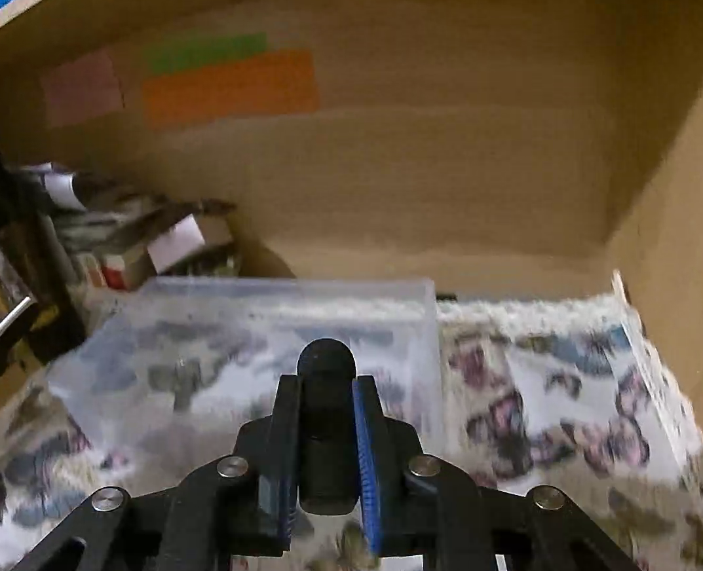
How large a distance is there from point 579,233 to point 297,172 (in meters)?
0.319

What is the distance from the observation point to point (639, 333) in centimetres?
28.0

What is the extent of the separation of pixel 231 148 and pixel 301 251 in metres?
0.143

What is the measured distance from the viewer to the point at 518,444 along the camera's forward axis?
0.252 m

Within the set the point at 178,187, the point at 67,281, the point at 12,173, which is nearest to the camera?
the point at 12,173

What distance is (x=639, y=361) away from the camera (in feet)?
0.935

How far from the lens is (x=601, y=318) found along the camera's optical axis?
340 millimetres

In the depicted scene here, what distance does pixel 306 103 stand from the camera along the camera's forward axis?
0.379m

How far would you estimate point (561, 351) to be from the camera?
0.329 meters

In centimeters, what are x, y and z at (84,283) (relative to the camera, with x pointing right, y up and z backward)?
(-29.6, 0.3, -37.9)

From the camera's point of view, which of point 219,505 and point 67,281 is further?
point 67,281

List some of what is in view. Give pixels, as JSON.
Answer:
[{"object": "clear box", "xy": [267, 329]}]

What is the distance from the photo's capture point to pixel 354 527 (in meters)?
0.209

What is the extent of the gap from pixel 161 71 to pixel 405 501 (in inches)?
18.50

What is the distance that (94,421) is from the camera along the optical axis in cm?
23.2

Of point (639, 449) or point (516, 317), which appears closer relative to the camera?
point (639, 449)

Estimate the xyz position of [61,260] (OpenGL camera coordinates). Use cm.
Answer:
(-31.2, 2.9, -35.5)

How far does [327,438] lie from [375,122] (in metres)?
0.346
